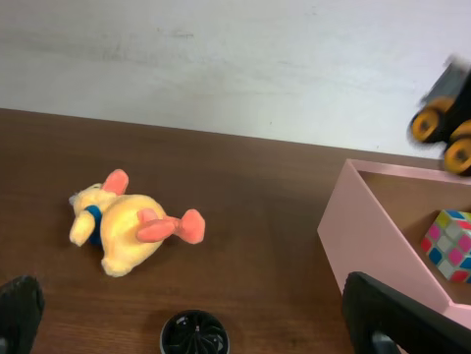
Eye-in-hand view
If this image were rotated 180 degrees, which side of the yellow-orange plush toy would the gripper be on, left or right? Left
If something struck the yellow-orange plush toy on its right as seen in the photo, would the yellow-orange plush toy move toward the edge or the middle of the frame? The edge
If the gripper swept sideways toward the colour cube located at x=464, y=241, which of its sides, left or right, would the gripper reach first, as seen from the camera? Left
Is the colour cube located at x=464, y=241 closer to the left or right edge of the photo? Right
